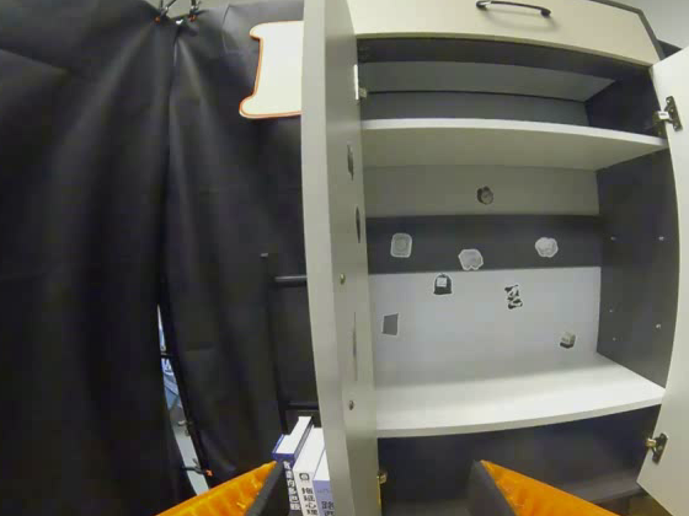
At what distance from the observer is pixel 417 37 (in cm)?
46.5

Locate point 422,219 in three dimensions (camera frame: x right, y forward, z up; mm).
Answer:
(148, 739, 86)

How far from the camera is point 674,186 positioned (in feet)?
1.386

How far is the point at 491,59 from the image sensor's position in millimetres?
524

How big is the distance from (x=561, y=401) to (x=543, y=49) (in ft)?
1.971

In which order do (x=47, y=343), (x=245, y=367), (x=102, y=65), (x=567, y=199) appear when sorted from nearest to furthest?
(x=47, y=343)
(x=102, y=65)
(x=567, y=199)
(x=245, y=367)

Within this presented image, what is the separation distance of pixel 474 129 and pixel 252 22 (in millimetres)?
677

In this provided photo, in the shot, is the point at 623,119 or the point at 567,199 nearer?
the point at 623,119

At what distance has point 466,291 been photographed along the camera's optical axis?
72.7 centimetres

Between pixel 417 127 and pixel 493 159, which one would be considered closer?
pixel 417 127

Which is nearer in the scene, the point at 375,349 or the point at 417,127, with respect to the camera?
the point at 417,127

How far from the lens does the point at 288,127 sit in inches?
31.48

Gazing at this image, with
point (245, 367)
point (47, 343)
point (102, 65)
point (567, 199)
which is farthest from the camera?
point (245, 367)

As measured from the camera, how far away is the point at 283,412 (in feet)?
2.773

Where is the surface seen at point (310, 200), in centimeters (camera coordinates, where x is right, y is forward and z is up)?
(-1.9, 21.1, 3.5)

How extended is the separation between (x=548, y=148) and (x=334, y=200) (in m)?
0.501

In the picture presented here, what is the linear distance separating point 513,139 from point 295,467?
0.664m

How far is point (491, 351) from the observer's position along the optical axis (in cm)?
72.2

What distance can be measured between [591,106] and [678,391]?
0.648 m

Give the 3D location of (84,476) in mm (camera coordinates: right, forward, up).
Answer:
(-436, 437, -378)

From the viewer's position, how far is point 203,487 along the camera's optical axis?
849mm

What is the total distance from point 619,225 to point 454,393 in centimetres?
47.5

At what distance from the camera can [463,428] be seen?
455 mm
